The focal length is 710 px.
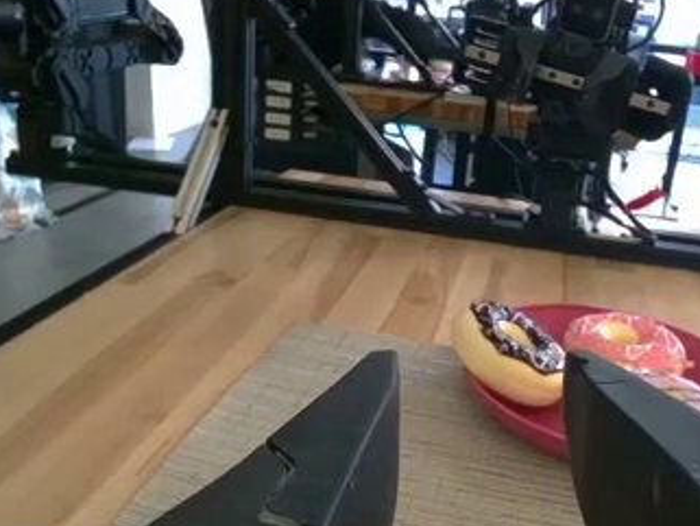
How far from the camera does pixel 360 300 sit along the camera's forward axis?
0.594 m

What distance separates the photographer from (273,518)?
60mm

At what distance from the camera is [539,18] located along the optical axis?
597mm

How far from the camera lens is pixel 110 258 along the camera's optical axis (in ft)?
2.158

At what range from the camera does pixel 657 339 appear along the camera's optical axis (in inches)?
18.49

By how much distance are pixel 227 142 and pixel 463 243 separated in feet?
0.913

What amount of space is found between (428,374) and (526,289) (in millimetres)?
192

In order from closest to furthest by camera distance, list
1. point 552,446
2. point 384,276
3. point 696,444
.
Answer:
point 696,444, point 552,446, point 384,276

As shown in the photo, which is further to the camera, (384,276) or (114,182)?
(114,182)

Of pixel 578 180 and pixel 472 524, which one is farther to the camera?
pixel 578 180

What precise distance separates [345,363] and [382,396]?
40.7cm

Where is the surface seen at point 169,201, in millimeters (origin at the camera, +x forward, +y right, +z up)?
(837, -203, 69)

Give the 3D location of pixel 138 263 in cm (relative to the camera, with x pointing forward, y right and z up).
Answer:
(64.7, -18.3, 0.0)

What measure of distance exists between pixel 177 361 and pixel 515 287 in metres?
0.308

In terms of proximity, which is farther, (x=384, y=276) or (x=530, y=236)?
(x=530, y=236)

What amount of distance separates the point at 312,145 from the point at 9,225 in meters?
2.667

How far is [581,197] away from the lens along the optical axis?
0.730m

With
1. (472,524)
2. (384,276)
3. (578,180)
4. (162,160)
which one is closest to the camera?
(472,524)

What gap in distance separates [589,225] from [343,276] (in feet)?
0.940

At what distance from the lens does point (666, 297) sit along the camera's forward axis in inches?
24.92

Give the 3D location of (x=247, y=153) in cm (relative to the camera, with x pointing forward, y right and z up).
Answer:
(80.0, -11.0, 12.0)

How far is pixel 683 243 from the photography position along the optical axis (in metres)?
0.733

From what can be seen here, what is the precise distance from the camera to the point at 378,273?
0.649 meters
